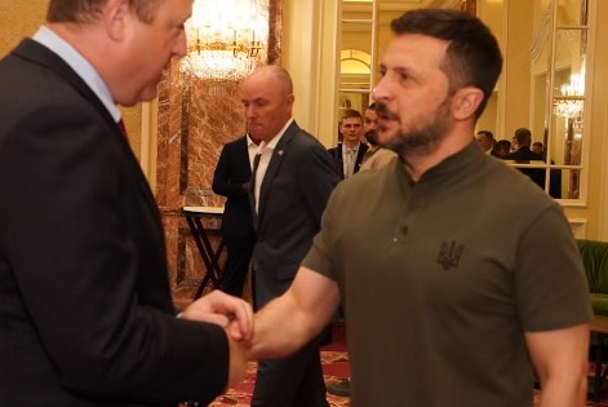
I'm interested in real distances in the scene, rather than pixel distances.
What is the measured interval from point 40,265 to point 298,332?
848 mm

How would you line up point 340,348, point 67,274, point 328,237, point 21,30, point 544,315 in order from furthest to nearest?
point 21,30 > point 340,348 > point 328,237 > point 544,315 > point 67,274

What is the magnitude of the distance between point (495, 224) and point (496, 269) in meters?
0.08

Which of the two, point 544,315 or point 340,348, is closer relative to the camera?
point 544,315

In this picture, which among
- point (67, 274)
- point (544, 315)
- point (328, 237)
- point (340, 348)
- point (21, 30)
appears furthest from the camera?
point (21, 30)

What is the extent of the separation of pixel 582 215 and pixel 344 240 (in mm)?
6919

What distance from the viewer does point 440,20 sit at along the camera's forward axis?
71.8 inches

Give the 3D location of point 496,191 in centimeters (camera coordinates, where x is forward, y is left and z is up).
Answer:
(174, -35, 2)

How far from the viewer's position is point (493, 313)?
1700mm

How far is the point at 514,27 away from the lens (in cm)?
879

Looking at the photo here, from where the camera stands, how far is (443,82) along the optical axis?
5.94 ft

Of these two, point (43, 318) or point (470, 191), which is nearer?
point (43, 318)

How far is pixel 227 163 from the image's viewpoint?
22.6ft

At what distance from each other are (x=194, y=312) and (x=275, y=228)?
1.67 meters

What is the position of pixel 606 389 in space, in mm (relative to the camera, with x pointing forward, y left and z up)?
(6386, -1985, -1225)

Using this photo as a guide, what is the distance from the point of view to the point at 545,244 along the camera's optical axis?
65.7 inches

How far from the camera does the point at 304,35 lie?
26.5 ft

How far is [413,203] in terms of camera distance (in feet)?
5.89

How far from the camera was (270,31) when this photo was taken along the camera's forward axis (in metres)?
7.97

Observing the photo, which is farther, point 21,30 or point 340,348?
point 21,30

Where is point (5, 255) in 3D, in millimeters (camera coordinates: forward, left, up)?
(1342, 427, -74)

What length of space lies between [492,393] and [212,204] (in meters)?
6.32

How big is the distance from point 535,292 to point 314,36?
21.6ft
